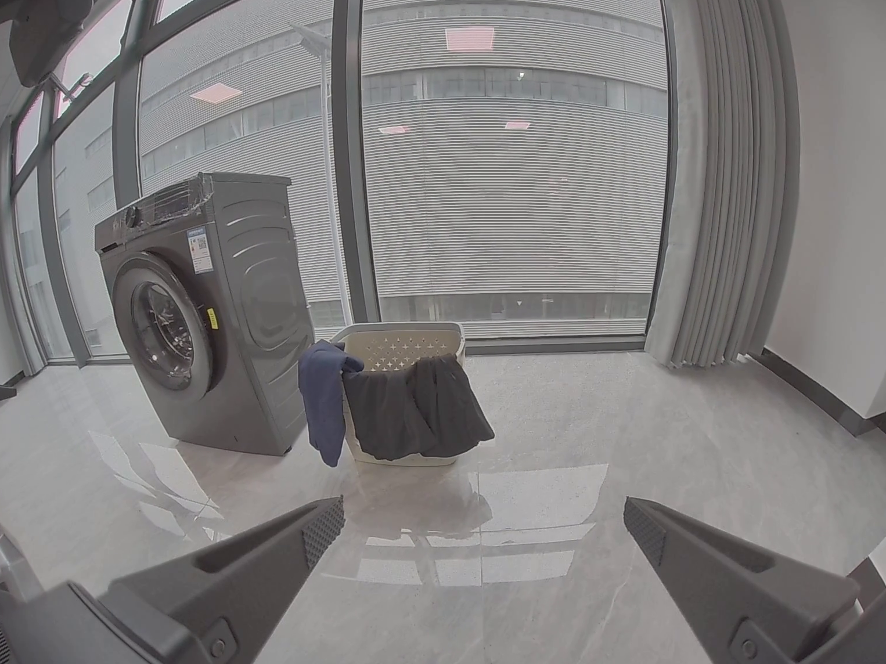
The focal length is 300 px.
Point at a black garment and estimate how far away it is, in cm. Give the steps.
Pixel: (423, 407)
Opposite edges: (410, 366), (427, 455)
Size in the image = sqrt((427 - 410)^2 + (455 - 366)^2) = 91 px
Real size: about 21.6 cm
Distance = focal length * real size / size in the image = 300 * 21.6 / 91 = 71.2 cm
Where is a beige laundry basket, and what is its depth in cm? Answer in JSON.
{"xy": [384, 345], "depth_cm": 92.2}
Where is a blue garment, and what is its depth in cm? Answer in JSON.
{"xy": [322, 367], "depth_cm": 64.9}
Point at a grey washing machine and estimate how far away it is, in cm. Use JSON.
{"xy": [222, 240], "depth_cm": 57.4}
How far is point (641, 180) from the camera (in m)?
1.219
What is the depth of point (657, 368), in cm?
131.1
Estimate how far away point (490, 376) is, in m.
1.295
